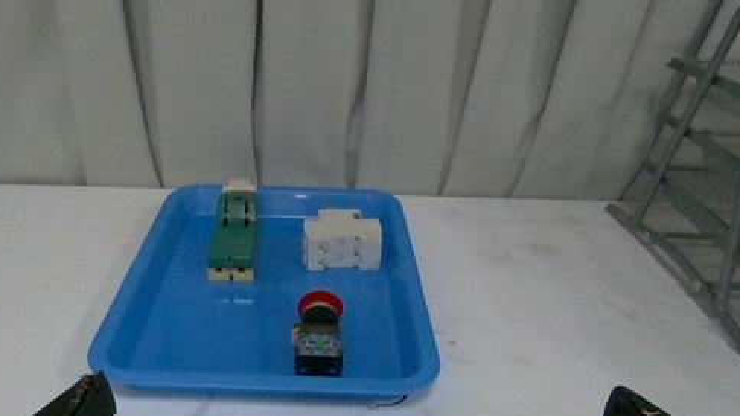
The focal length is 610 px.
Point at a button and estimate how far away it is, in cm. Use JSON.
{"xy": [320, 329], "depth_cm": 47.9}
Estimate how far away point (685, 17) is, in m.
0.616
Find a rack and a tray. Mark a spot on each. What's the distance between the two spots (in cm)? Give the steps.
Rack: pixel (692, 273), depth ≈ 59.0 cm
Tray: pixel (189, 320), depth ≈ 53.8 cm
Gap in the image plane ≈ 48.4 cm
Depth gap = 59.0 - 53.8 = 5.2 cm
Total distance = √(gap in the image plane² + depth gap²) = √(48.4² + 5.2²) = 48.7 cm
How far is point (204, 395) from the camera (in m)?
0.462
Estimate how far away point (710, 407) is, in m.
0.458
